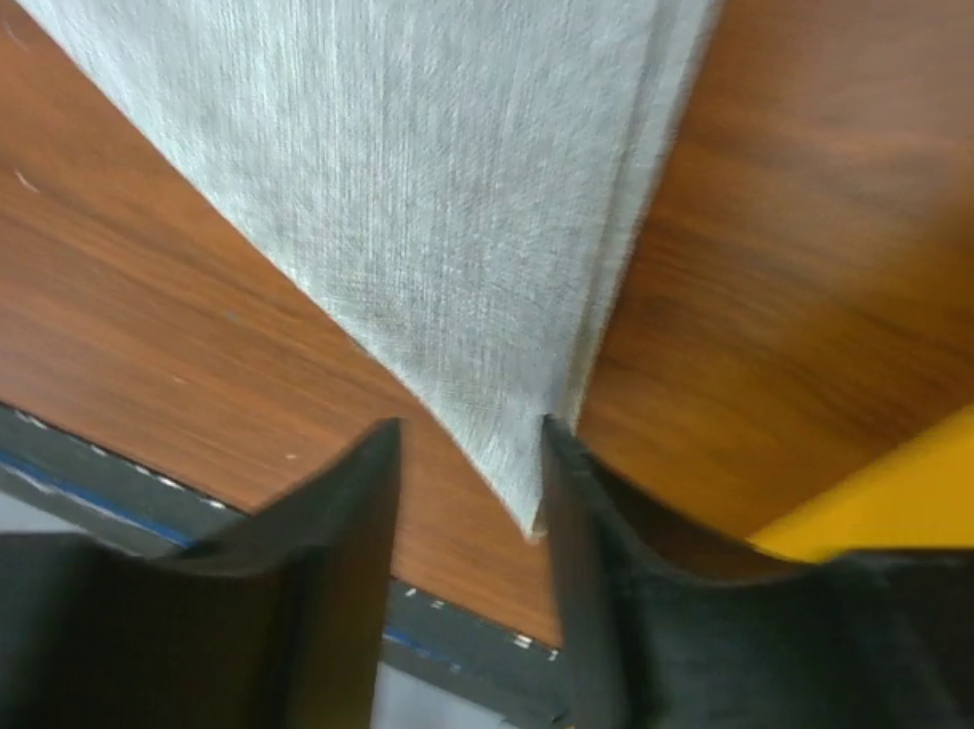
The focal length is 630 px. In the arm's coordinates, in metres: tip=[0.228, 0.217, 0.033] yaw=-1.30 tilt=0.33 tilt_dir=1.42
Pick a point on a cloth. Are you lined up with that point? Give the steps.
Cloth: pixel (435, 136)
Where the gripper would land: (492, 376)
Offset right in the picture ≈ -0.011 m
Offset up in the picture ≈ 0.063 m
Picture right, in the arm's axes = (cos(yaw), sin(yaw)) = (cos(-1.30), sin(-1.30)) = (0.267, -0.964)
Picture up, in the arm's axes = (-sin(yaw), cos(yaw)) = (0.964, 0.267)
Move = offset right × picture right + offset up × picture up = -0.011 × (0.267, -0.964) + 0.063 × (0.964, 0.267) = (0.058, 0.027) m
New position = tip + move = (0.228, 0.217) + (0.058, 0.027) = (0.286, 0.244) m
Distance to move = √(0.058² + 0.027²) = 0.064 m
Lined up (within 0.02 m)? 0.064 ≥ 0.02, so no
